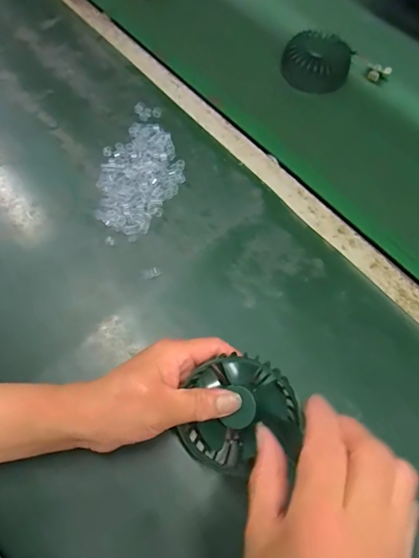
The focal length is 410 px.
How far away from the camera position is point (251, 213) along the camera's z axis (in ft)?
1.46

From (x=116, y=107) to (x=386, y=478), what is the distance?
462mm

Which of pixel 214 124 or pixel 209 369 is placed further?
pixel 214 124

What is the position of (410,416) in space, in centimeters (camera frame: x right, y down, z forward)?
(17.8, 12.2, 36.2)

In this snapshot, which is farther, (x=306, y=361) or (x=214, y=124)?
(x=214, y=124)

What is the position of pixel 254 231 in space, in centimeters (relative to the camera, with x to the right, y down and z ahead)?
(4.8, -5.1, 43.6)

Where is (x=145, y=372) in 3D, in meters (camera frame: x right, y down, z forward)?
(-0.046, 0.067, 0.292)

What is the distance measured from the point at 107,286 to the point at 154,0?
456 millimetres

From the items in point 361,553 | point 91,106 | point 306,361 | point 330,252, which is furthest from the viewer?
point 91,106

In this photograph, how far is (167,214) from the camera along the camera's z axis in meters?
0.44

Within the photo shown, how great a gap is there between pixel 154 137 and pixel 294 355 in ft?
0.95

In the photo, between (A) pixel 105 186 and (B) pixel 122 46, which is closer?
(A) pixel 105 186

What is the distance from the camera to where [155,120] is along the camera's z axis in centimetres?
48.6

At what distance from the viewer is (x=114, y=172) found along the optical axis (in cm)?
45.2

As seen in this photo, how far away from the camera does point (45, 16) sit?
557mm

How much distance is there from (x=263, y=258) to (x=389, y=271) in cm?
13.3

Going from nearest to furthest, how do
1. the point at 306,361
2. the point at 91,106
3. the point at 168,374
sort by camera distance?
the point at 168,374 < the point at 306,361 < the point at 91,106

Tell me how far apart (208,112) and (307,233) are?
0.654 ft

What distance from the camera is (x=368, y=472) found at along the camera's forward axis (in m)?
0.21

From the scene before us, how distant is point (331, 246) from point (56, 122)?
350 mm

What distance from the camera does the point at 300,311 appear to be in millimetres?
403

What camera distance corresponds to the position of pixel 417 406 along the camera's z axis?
0.36 m

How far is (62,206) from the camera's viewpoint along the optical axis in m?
0.44
